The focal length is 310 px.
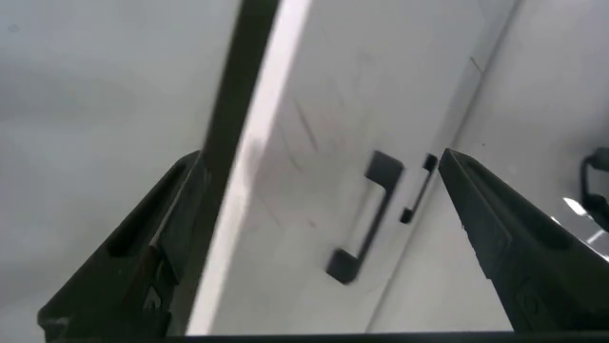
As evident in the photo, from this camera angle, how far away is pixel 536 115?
0.524m

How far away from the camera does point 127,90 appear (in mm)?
153

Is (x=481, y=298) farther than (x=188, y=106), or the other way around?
(x=481, y=298)

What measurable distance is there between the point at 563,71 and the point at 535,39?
7.6 cm

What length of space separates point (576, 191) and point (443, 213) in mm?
207

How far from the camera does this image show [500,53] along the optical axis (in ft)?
1.851

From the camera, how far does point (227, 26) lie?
17.5 cm

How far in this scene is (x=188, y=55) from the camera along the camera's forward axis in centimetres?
16.7

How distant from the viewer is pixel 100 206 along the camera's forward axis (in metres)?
0.166

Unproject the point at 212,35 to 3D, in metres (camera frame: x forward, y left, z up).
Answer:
(0.171, 0.048, 0.078)

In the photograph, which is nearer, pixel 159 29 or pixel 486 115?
pixel 159 29

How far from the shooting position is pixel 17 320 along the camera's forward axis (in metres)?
0.160

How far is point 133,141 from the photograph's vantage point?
16.5 centimetres

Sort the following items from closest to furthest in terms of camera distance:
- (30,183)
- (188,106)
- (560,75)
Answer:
(30,183) < (188,106) < (560,75)

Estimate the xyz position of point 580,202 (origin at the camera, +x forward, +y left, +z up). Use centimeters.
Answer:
(48.2, -44.4, -4.1)

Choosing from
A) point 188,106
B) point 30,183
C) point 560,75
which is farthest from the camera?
point 560,75

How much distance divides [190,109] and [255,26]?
0.063 m

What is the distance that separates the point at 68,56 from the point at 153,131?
0.050 m

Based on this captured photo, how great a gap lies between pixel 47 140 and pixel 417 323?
681mm

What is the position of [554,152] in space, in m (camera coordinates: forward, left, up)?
(0.506, -0.421, 0.039)

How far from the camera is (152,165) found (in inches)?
6.97
